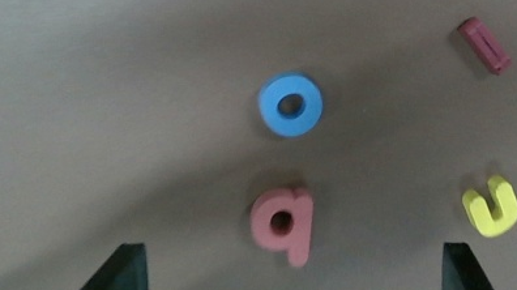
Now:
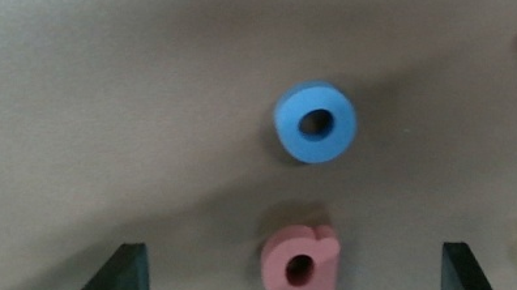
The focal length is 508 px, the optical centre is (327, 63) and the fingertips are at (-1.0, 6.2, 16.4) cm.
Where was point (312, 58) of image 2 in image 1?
[287, 53]
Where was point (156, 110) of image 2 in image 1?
[164, 97]
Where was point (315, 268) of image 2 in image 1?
[294, 221]
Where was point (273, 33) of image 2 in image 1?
[256, 35]
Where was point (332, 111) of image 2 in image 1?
[303, 95]
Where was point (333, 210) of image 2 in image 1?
[307, 175]
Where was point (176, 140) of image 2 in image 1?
[181, 121]
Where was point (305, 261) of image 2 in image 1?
[286, 215]
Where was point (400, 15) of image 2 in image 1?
[355, 18]
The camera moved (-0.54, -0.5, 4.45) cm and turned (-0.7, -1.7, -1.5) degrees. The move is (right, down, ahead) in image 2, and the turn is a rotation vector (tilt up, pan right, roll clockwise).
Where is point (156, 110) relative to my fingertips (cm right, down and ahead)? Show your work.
Match in image 1: (164, 97)
Lens distortion: small
Without the rotation = (164, 97) rotated by (0.7, 1.7, 1.5) degrees = (180, 86)
Disparity in x = 180 − 156 = 24 px
Pixels from centre = 180 − 327 = -147 px
Depth = (focal length × move right − pixels from centre × move ahead) ÷ disparity = (508 × (-0.54) − (-147) × 4.45) ÷ 24 = (-274.32 − (-654.15)) ÷ 24 = 379.83 ÷ 24 = 15.8 cm
Right of the camera = (x − centre x) × depth ÷ focal length = (156 − 327) × 15.8 ÷ 508 = -5.3 cm
Down from the camera = (y − centre y) × depth ÷ focal length = (110 − 63) × 15.8 ÷ 508 = 1.5 cm
From the fingertips = (right, down, depth) − fingertips = (-5.3, 1.5, 15.8) − (-1.0, 6.2, 16.4) = (-4.3, -4.7, -0.6) cm
Between the fingers? no
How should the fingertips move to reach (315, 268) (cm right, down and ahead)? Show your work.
Match in image 1: (294, 221)
Lens distortion: small
Without the rotation = (294, 221) rotated by (0.7, 1.7, 1.5) degrees = (305, 213)
Disparity in y = 213 − 268 = -55 px
Pixels from centre = 213 − 63 = 150 px
Depth = (focal length × move down − pixels from centre × move ahead) ÷ disparity = (508 × (-0.5) − 150 × 4.45) ÷ (-55) = (-254 − 667.5) ÷ (-55) = -921.5 ÷ (-55) = 16.8 cm
Right of the camera = (x − centre x) × depth ÷ focal length = (315 − 327) × 16.8 ÷ 508 = -0.4 cm
Down from the camera = (y − centre y) × depth ÷ focal length = (268 − 63) × 16.8 ÷ 508 = 6.8 cm
From the fingertips = (right, down, depth) − fingertips = (-0.4, 6.8, 16.8) − (-1.0, 6.2, 16.4) = (0.6, 0.6, 0.4) cm
Between the fingers? yes
